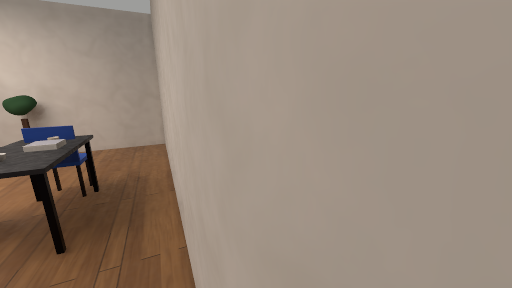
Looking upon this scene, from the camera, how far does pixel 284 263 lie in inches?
9.27

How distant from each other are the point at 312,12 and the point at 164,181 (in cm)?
339.8

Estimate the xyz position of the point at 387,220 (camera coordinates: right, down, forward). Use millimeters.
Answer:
(73, 42, 118)

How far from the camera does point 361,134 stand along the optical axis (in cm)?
12.8

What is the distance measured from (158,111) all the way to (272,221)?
18.607 feet

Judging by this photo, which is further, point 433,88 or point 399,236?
point 399,236

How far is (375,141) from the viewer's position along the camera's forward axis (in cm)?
12.0

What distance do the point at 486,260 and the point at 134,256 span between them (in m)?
2.15

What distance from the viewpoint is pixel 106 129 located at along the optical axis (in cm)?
492.2

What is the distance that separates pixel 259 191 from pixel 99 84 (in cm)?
575.9

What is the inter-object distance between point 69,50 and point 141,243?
15.312ft

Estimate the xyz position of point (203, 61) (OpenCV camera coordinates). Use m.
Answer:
(-0.120, -0.189, 0.489)

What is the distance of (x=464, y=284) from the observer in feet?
0.29

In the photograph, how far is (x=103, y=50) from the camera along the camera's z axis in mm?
4594

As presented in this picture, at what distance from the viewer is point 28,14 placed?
4.02 metres

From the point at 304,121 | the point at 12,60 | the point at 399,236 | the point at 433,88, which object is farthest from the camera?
the point at 12,60

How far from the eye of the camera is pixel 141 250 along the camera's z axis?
179.7 cm

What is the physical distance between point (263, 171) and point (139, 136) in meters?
5.75

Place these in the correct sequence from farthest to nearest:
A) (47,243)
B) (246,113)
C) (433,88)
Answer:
(47,243) → (246,113) → (433,88)

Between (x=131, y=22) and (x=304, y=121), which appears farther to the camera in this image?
(x=131, y=22)

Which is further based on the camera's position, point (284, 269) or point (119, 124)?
point (119, 124)

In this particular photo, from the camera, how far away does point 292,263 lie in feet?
0.72

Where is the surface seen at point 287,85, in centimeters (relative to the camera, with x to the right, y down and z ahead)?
(2.8, -5.3, 19.3)
